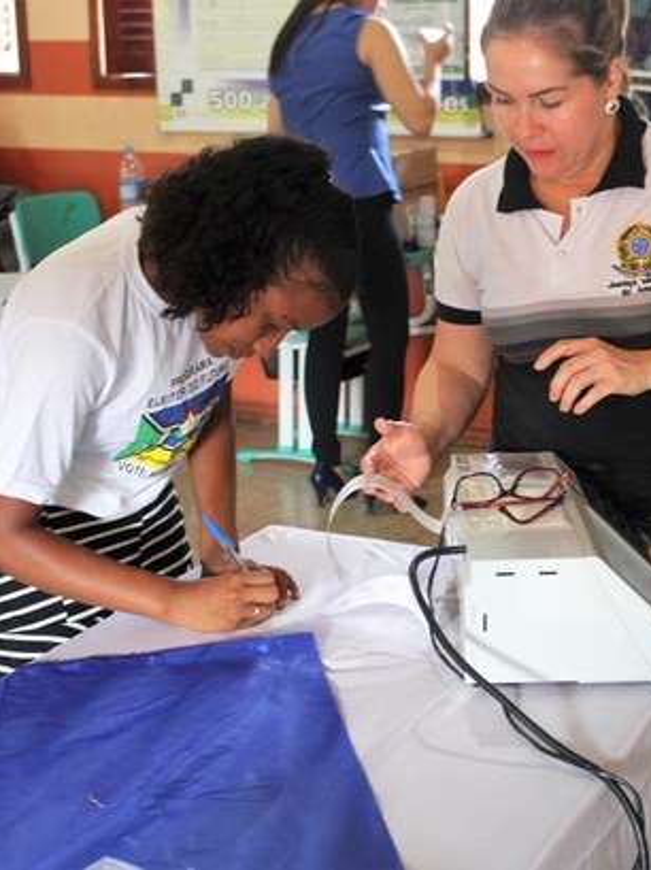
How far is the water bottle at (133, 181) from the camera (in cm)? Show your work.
Opposite edges: (129, 145), (129, 208)
Real span ≈ 21.5 cm
Apparent span = 208 − 145 = 63 px
Focal length ≈ 1300 px
Distance = focal length × real span ÷ apparent span = 1300 × 21.5 ÷ 63 = 443.7 cm
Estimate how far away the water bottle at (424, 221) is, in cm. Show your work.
Opposite edges: (424, 195), (424, 248)
Real span ≈ 15.8 cm
Apparent span = 248 − 195 = 53 px
Distance = focal length × real span ÷ apparent span = 1300 × 15.8 ÷ 53 = 387.5 cm
